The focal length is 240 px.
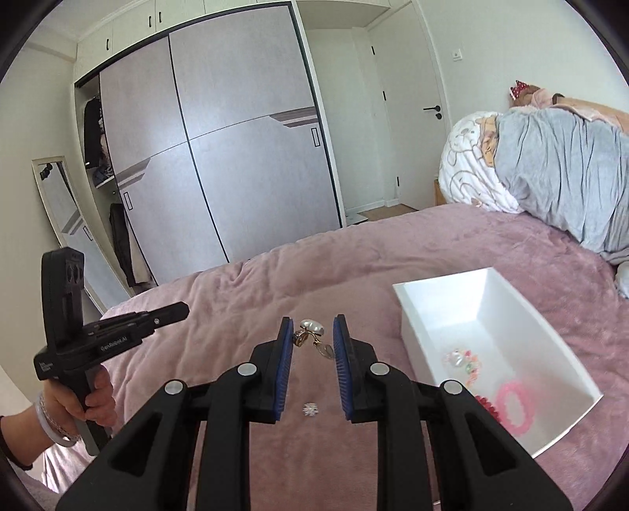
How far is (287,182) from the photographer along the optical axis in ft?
5.348

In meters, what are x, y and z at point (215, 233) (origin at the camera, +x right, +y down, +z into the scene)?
(-0.714, -0.204, 1.644)

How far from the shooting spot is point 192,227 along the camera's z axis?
5.182ft

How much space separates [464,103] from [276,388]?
1.897 meters

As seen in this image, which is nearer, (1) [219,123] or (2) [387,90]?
(1) [219,123]

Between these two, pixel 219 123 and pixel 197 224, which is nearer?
pixel 219 123

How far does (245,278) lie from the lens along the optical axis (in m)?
0.552

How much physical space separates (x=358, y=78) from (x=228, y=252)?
6.841 ft

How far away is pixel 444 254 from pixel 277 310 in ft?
1.309

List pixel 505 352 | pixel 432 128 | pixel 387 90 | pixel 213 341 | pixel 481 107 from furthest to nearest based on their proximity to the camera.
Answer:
pixel 387 90, pixel 432 128, pixel 481 107, pixel 213 341, pixel 505 352

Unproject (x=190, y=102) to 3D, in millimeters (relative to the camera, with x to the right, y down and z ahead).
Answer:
(-835, -1071, 1213)

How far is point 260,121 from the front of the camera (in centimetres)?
140.6

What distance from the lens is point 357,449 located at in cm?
21.6

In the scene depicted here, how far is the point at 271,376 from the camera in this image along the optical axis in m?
0.075

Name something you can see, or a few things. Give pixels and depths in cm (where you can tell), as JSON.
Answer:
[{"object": "pink ring-shaped band", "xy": [515, 408]}, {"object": "pink bed cover", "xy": [243, 298], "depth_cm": 49.8}, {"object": "white box", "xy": [496, 346], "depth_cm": 28.8}, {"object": "pearl-and-gold earring", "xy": [312, 334]}, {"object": "pale beaded bracelet", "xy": [464, 363]}]

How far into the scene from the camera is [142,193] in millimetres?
1379

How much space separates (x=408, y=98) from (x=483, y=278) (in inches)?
81.87

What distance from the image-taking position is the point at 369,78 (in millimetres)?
1901
